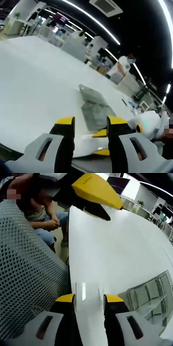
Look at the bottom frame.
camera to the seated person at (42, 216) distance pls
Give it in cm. 50.9
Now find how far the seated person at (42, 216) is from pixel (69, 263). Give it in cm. 62.1
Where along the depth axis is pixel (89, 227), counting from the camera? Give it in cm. 25.5
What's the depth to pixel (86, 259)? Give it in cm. 17.7
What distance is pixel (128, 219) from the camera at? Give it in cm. 39.3
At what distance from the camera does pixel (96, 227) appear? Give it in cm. 25.9
